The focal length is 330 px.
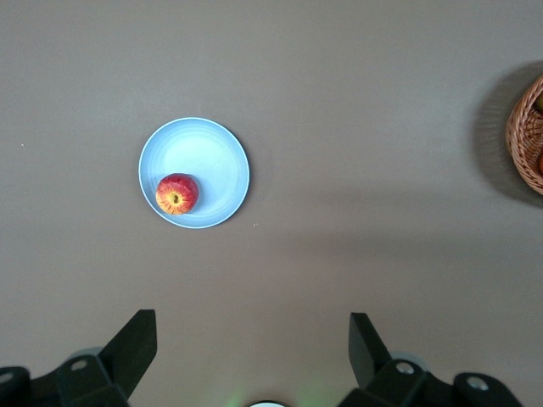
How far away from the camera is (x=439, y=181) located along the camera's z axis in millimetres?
615

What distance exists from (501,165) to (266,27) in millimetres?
497

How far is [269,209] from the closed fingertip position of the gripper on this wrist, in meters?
0.462

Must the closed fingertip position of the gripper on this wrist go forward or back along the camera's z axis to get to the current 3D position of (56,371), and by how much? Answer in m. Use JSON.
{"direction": "back", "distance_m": 0.063}

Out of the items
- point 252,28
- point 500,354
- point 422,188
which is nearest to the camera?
point 252,28

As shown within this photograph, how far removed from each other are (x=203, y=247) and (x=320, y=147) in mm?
292

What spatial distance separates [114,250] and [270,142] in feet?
1.201

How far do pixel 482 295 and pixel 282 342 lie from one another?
0.416 m

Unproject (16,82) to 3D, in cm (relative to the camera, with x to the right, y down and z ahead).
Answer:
(-45.7, -22.1, 57.9)

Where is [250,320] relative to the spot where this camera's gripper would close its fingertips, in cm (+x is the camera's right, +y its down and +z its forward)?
(-3.7, 16.6, 49.9)

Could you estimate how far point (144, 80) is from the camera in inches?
22.83

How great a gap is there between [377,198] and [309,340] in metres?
0.318

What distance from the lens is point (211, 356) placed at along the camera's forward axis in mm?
678

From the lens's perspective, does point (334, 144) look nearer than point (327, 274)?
Yes

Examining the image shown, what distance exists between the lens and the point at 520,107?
0.535 metres

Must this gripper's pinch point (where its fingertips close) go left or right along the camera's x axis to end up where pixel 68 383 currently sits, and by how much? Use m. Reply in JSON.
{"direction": "left", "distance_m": 0.050}

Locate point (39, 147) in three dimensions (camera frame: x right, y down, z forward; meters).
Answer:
(-0.432, -0.109, 0.600)

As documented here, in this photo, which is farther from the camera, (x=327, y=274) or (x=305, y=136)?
(x=327, y=274)

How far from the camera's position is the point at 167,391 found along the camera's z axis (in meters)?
0.692

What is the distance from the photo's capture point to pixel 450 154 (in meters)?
0.606

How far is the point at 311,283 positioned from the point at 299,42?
446mm

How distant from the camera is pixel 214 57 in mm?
574

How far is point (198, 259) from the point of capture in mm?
641

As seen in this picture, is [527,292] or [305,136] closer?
[305,136]

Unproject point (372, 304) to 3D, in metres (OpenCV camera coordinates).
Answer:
(0.197, 0.196, 0.659)

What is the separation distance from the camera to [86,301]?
0.655 metres

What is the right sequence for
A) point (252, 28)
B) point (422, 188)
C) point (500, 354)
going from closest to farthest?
point (252, 28) → point (422, 188) → point (500, 354)
